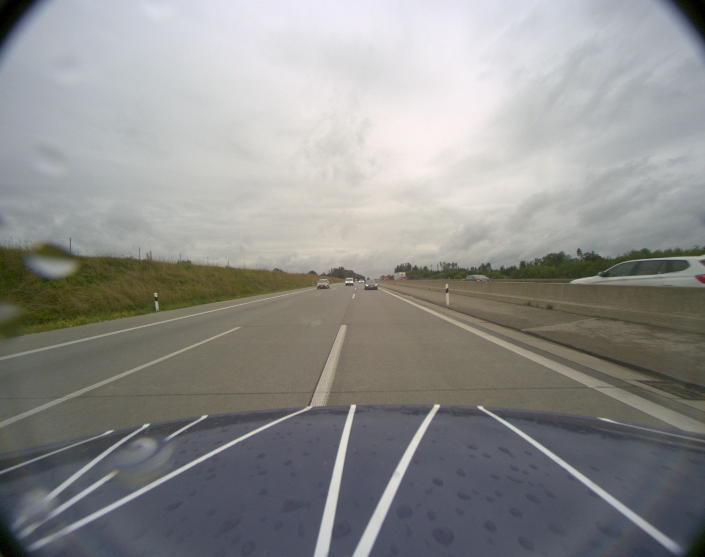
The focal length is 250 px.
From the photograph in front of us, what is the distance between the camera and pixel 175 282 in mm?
22012

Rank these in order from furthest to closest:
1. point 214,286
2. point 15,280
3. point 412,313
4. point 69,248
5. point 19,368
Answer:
1. point 214,286
2. point 69,248
3. point 15,280
4. point 412,313
5. point 19,368

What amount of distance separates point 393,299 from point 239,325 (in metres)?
12.2

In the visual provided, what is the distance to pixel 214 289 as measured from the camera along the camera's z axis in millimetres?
26269

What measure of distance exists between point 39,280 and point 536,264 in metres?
84.4

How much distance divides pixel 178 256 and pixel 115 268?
8099 mm

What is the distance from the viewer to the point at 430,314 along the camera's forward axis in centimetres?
1087

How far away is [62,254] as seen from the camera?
16.2 meters

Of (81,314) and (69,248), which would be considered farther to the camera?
(69,248)

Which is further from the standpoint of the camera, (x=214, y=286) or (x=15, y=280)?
(x=214, y=286)

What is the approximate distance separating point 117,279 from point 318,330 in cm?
1825

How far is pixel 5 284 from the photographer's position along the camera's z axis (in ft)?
39.5

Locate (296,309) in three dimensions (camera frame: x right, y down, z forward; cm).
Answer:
(-325, 160, 1401)

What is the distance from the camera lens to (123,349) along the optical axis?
21.2ft

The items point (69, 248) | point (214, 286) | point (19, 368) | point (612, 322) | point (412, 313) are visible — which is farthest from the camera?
point (214, 286)

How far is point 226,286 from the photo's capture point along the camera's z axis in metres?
29.1

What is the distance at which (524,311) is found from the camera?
954cm

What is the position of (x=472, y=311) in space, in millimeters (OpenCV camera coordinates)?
(5306, 1331, 11103)

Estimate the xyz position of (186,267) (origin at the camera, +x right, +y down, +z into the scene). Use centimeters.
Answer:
(-1779, -150, 2639)

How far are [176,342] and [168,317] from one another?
20.8ft

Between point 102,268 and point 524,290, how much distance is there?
85.7 feet

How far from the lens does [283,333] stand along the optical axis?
787 cm
